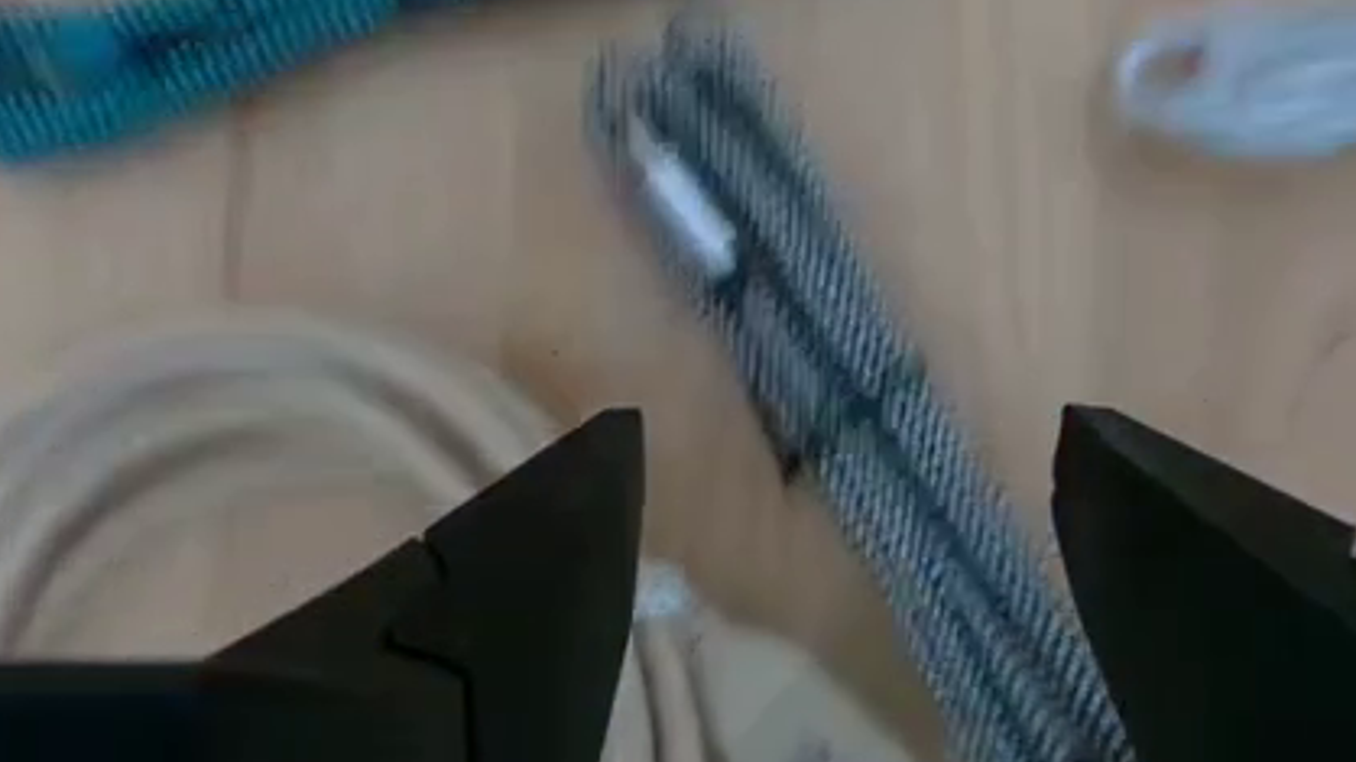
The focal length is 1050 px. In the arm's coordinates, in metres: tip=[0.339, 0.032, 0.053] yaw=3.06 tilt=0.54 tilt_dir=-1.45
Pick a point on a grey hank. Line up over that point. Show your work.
Grey hank: pixel (689, 128)
Spot straight below the gripper: (848, 446)
Error right in the image ≈ -0.024 m
Error up in the image ≈ 0.047 m
Image right, in the arm's axes = (cos(yaw), sin(yaw)) = (cos(3.06), sin(3.06)) = (-0.997, 0.082)
Image up, in the arm's axes = (-sin(yaw), cos(yaw)) = (-0.082, -0.997)
Move = error right × image right + error up × image up = -0.024 × (-0.997, 0.082) + 0.047 × (-0.082, -0.997) = (0.020, -0.049) m
Target = tip + move = (0.339, 0.032) + (0.020, -0.049) = (0.359, -0.017) m
Length of the move = √(0.020² + (-0.049)²) = 0.053 m
Lined up already (within 0.02 m)? 0.053 ≥ 0.02, so no
